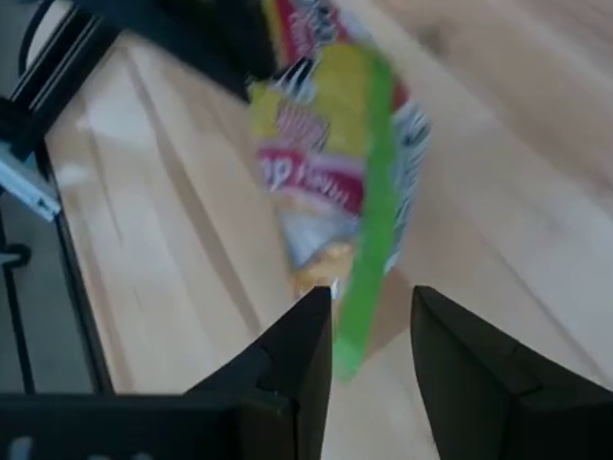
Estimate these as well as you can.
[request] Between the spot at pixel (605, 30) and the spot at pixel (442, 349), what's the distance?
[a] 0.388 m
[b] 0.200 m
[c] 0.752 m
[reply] [b]
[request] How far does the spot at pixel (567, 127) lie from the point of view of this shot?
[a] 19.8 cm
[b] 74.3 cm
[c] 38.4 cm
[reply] [a]
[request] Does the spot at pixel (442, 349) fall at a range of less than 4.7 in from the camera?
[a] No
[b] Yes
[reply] [b]
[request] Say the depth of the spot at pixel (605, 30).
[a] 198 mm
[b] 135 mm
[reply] [a]
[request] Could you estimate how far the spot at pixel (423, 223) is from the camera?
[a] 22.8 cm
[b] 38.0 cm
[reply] [a]
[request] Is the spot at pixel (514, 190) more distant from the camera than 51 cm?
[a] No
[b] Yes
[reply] [a]
